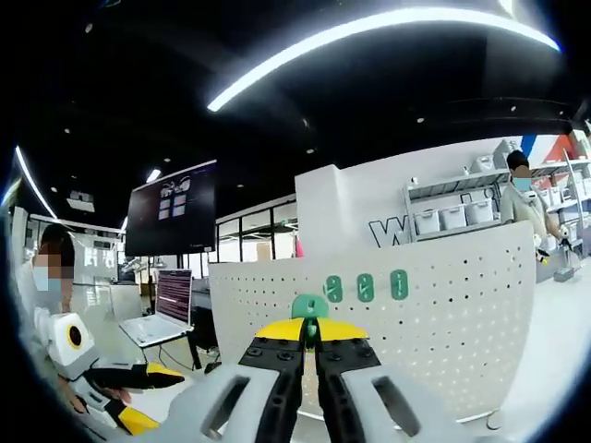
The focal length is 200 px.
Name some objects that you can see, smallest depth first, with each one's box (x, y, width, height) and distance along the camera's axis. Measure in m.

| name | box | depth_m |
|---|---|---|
| laptop | [119, 269, 74, 79] | 0.627 |
| black wall-mounted screen | [126, 161, 90, 96] | 0.650 |
| white storage bin | [439, 204, 27, 26] | 1.704 |
| white storage bin | [415, 210, 25, 24] | 1.824 |

